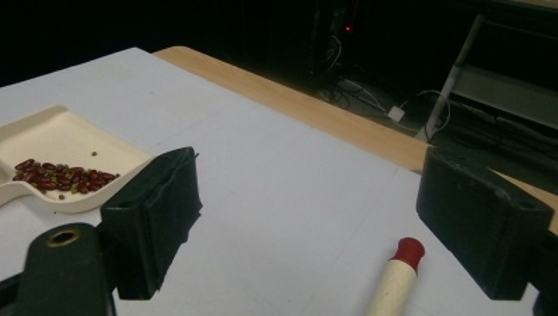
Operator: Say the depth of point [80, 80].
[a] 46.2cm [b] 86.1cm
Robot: [a]
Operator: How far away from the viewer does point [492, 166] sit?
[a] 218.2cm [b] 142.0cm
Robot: [b]
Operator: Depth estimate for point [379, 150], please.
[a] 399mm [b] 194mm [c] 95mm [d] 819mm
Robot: [a]
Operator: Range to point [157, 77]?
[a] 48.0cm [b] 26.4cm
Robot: [a]
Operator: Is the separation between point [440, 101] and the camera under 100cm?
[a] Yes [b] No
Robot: [b]
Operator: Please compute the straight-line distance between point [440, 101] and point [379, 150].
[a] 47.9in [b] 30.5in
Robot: [a]
